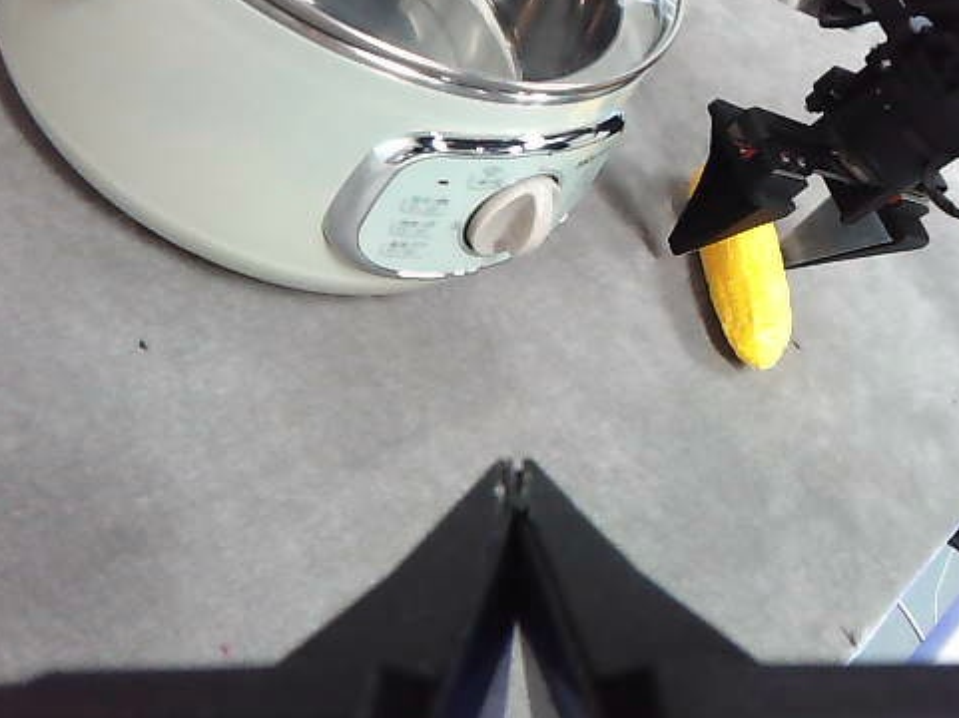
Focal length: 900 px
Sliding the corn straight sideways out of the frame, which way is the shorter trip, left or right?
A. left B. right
B

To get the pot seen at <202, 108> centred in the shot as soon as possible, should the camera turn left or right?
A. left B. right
A

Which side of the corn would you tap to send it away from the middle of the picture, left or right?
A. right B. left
B

